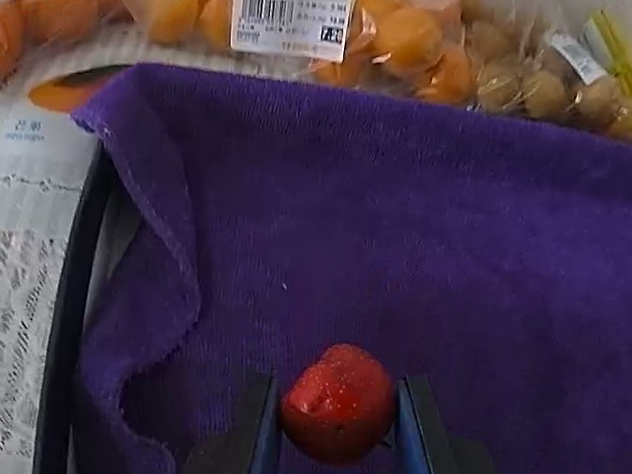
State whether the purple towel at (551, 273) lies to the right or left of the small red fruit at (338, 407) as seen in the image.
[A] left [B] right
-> B
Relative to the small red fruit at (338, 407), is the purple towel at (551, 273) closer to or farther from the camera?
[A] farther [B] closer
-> A
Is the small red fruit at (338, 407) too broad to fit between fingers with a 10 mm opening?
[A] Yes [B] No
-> A
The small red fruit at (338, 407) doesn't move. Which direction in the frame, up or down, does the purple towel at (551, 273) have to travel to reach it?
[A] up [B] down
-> B
